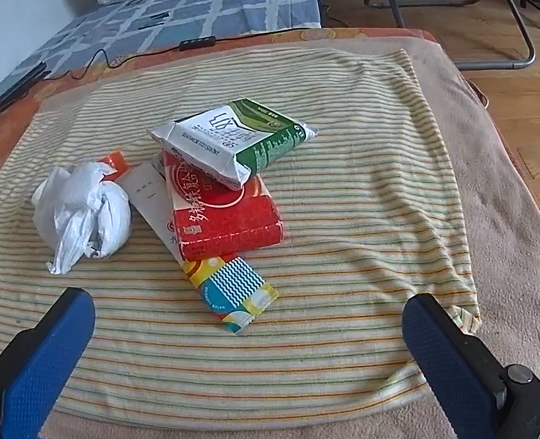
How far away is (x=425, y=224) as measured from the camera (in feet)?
0.91

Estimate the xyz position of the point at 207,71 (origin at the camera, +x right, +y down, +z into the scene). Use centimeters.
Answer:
(-8.8, -20.9, 49.1)

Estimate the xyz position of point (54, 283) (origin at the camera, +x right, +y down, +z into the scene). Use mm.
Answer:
(-196, 63, 299)

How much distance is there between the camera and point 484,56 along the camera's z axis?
1040 millimetres

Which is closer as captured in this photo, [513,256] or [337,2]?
[513,256]

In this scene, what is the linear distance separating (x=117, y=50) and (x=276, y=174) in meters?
0.66

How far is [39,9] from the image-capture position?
1.02 m

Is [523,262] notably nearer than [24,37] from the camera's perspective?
Yes

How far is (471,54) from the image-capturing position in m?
1.06

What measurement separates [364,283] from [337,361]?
2.36 inches

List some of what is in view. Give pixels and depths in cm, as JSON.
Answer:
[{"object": "red box", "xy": [224, 208], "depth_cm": 28.4}, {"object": "long colourful wrapper", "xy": [229, 288], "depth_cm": 26.0}, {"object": "crumpled white plastic bag", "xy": [82, 216], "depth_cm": 28.4}]

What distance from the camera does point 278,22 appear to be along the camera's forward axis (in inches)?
26.86

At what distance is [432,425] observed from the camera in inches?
7.68

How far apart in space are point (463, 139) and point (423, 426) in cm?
28.4

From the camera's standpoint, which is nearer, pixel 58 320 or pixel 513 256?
pixel 58 320

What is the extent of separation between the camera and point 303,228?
0.30 m

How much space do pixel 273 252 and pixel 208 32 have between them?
60.9cm

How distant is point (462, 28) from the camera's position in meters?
1.20
